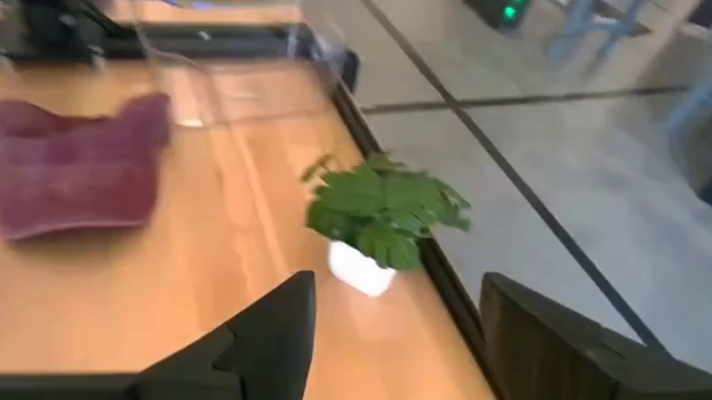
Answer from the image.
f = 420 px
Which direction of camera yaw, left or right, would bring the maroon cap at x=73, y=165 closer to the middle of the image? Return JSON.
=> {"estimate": "left"}
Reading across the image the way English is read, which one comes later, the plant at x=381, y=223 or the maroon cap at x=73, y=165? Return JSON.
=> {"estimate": "the plant"}
